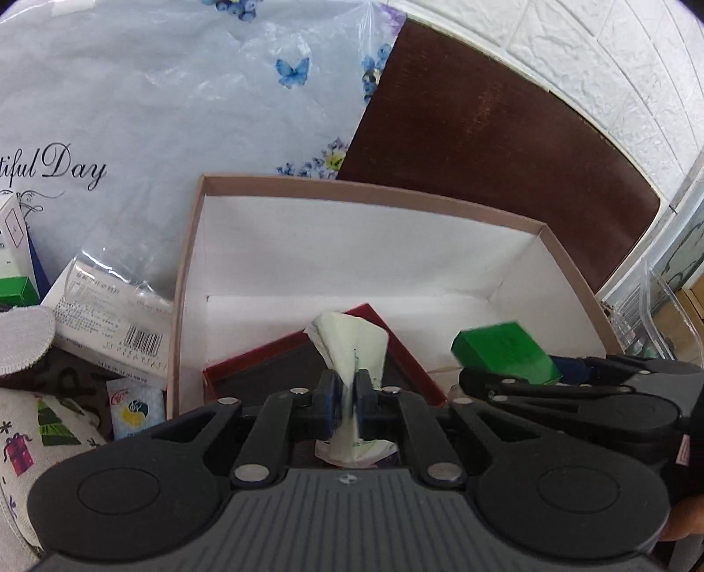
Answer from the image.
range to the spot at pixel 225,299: 26.4 cm.
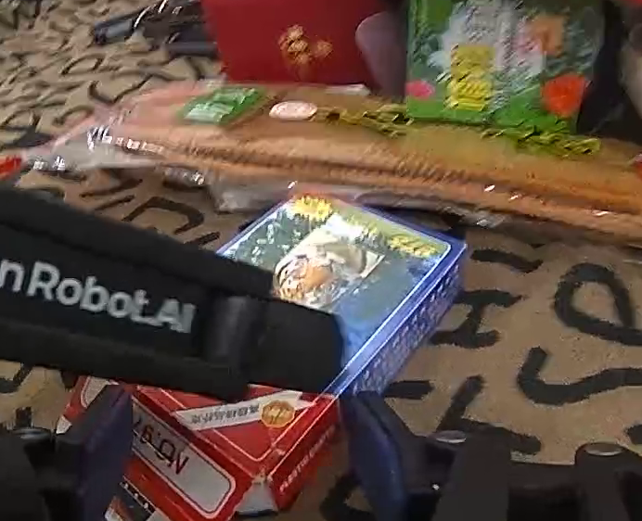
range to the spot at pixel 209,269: 9.1 cm.
